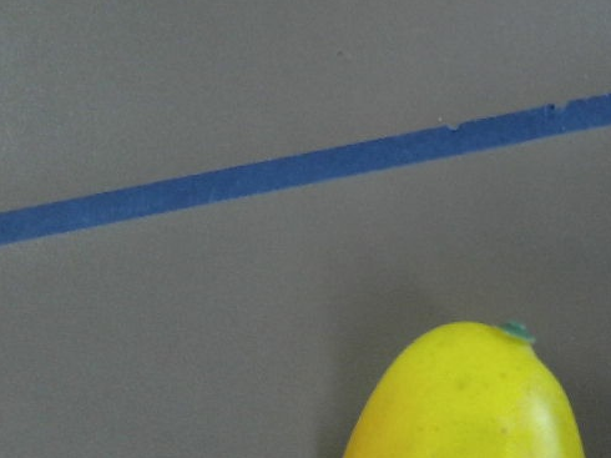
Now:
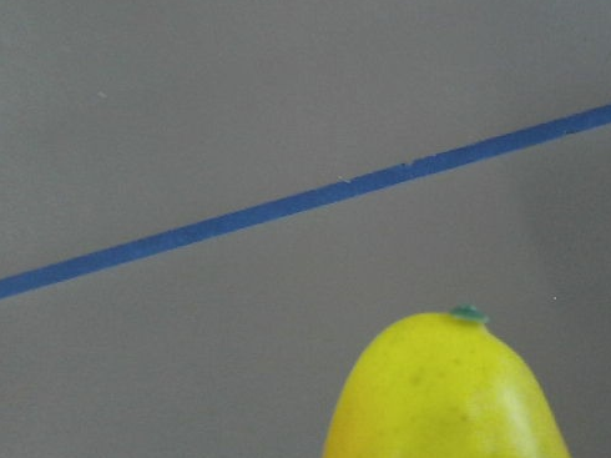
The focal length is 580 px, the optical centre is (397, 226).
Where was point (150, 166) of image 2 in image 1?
[118, 75]
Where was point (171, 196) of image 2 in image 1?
[148, 128]
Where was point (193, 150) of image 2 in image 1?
[193, 53]
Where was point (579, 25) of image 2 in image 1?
out of view
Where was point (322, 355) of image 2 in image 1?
hidden
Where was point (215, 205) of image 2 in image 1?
[221, 149]
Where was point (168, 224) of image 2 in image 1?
[140, 174]
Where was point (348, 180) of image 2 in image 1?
[453, 124]
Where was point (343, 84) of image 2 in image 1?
out of view
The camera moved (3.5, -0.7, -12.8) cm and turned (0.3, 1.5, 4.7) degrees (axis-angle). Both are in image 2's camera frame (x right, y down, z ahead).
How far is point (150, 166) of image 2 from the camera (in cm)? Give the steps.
Match in image 1: (118, 75)
Lens distortion: small
Without the rotation = (118, 75) rotated by (-0.3, -1.5, -4.7) degrees = (88, 101)
Parallax in y = 101 - 166 = -65 px
Pixels from centre = 101 - 226 = -125 px
Depth = (focal length * move down - pixels from centre * move ahead) / parallax = (580 * (-0.7) - (-125) * (-12.8)) / (-65) = (-406 - 1600) / (-65) = -2006 / (-65) = 30.9 cm
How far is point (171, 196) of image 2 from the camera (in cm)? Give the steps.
Match in image 1: (148, 128)
Lens distortion: small
Without the rotation = (148, 128) rotated by (-0.3, -1.5, -4.7) degrees = (123, 152)
Parallax in x = 123 - 171 = -48 px
Pixels from centre = 123 - 397 = -274 px
Depth = (focal length * move right - pixels from centre * move ahead) / parallax = (580 * 3.5 - (-274) * (-12.8)) / (-48) = (2030 - 3507.2) / (-48) = -1477.2 / (-48) = 30.8 cm
